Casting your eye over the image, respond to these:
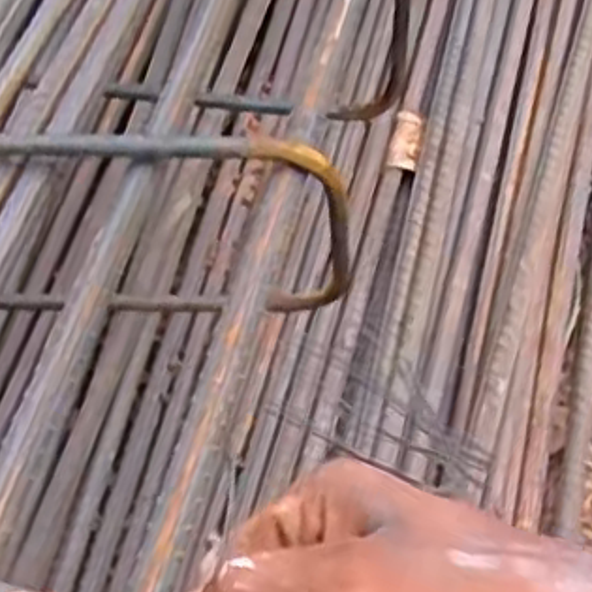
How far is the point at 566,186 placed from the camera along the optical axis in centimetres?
66.2

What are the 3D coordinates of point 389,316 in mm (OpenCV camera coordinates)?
(55, 12, 627)

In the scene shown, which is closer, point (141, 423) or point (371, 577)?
point (371, 577)

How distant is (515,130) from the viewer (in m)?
0.712

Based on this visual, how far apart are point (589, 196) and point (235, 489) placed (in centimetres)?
30.5

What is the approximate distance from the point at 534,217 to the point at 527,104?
0.112 meters

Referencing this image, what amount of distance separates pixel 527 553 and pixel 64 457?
34.7cm

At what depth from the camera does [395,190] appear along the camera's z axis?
0.682m

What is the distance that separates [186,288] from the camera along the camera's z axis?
699 mm

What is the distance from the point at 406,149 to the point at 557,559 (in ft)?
1.459

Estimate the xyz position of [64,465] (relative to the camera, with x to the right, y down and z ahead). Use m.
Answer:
(-0.123, 0.090, 0.572)

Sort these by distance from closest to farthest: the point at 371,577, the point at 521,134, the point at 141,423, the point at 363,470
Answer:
the point at 371,577, the point at 363,470, the point at 141,423, the point at 521,134

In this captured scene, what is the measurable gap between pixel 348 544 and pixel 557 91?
0.529 meters

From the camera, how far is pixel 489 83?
713 mm

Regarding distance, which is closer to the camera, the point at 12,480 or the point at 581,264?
the point at 12,480

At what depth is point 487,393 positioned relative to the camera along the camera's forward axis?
57.6 cm

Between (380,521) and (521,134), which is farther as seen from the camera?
(521,134)

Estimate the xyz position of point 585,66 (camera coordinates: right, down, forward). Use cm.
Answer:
(20.4, -16.1, 76.5)

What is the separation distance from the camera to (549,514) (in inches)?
22.96

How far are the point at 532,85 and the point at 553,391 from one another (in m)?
0.230

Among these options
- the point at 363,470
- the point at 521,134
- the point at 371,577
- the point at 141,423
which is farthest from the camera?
the point at 521,134

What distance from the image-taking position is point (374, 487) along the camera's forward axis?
29.5 centimetres

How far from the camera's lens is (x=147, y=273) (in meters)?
0.647
